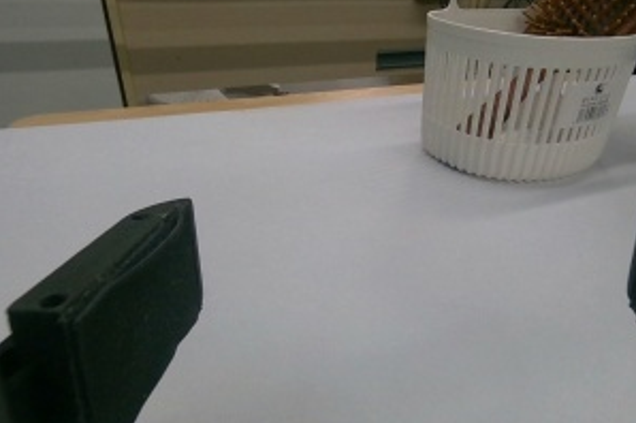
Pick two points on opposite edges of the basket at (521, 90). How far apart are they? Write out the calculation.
Actual span ≈ 14.0 cm
Opposite edges: (427, 29), (619, 101)
Span in the image = √((619 - 427)² + (101 - 29)²) = 205 px
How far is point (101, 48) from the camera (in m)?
1.238
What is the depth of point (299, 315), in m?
0.207
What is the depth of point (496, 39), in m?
0.280
